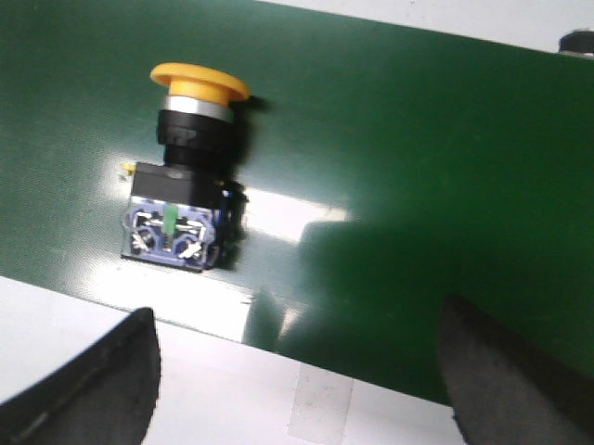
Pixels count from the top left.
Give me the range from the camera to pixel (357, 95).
roughly 196 mm

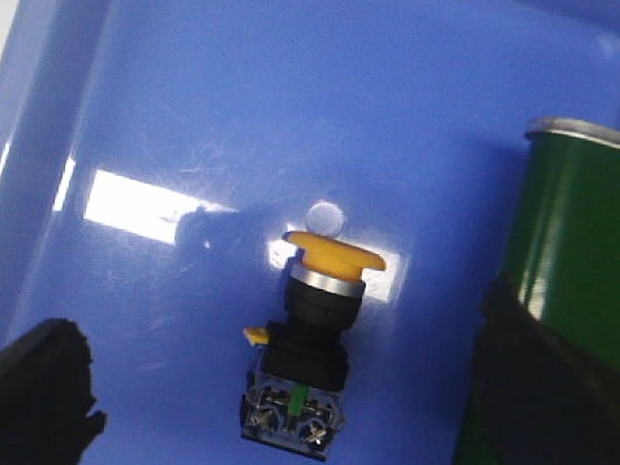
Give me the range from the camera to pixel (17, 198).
roughly 233 mm

